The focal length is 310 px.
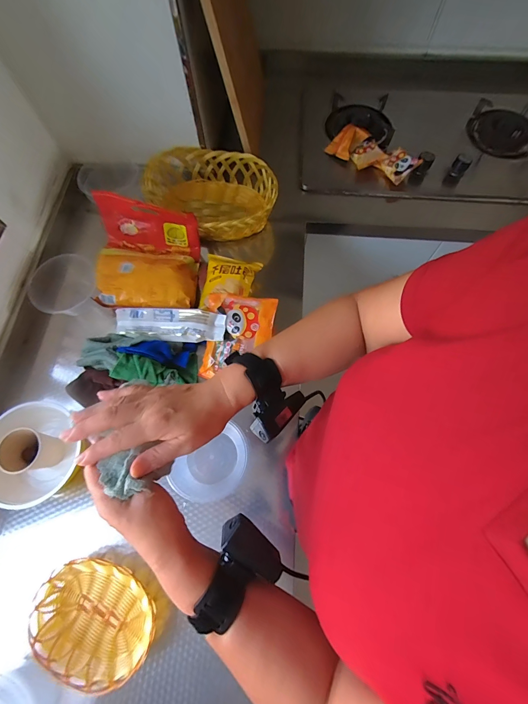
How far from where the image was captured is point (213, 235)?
0.731m

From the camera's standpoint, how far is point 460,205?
31.38 inches

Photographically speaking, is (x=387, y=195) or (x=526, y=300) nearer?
(x=526, y=300)

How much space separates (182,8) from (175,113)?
16.5 centimetres

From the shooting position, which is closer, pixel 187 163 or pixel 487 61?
pixel 187 163

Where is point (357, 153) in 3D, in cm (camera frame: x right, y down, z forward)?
(24.2, -51.2, 80.5)

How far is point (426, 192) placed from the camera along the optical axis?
83.1 cm

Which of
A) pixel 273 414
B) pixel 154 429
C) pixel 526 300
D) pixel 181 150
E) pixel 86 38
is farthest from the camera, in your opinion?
pixel 181 150

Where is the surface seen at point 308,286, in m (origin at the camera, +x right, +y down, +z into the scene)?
(0.136, -0.201, 0.959)

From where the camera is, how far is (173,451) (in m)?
0.312

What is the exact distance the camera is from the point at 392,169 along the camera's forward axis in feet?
2.556

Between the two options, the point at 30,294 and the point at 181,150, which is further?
the point at 181,150

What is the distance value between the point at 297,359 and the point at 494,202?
0.793m

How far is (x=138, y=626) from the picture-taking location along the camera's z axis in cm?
48.8

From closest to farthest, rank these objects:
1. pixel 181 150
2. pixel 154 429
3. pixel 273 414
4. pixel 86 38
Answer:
pixel 154 429 → pixel 273 414 → pixel 86 38 → pixel 181 150

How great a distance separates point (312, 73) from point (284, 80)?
3.21 inches

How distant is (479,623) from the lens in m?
0.157

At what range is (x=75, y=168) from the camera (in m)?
0.752

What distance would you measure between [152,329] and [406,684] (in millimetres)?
593

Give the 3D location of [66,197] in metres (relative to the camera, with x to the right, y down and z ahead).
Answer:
(-0.486, -0.381, 0.768)

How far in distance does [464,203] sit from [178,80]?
71.7 cm

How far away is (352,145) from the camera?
2.633 feet

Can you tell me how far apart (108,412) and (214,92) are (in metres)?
0.699
